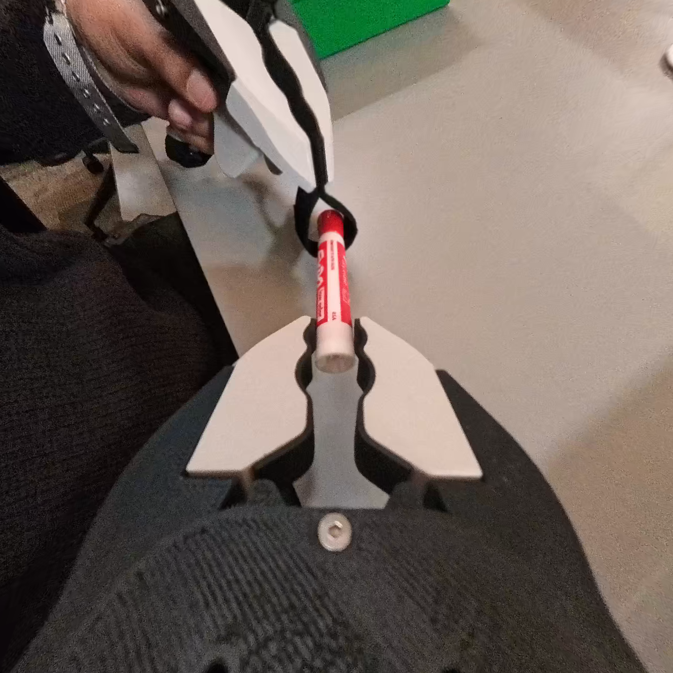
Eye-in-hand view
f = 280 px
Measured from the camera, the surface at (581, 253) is 8.3in away.
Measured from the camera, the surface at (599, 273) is 8.1in away.
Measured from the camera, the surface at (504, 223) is 8.8in away.
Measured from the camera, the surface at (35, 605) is 5.2in away.
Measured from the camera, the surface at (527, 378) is 7.3in away.
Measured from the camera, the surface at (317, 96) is 6.3in away.
